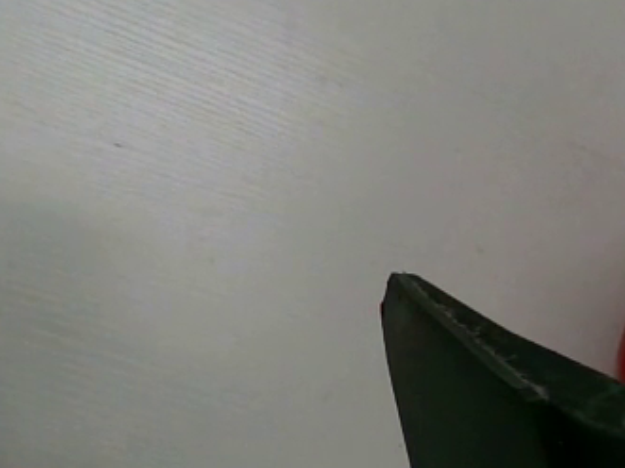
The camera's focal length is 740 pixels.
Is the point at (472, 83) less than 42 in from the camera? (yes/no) Yes
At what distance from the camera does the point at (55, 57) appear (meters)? About 0.345 m
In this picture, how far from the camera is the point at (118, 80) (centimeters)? About 35.7 cm
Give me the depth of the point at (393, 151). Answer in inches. About 16.3 in
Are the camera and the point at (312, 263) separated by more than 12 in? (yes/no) Yes
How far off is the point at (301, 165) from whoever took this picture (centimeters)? About 39.3 cm
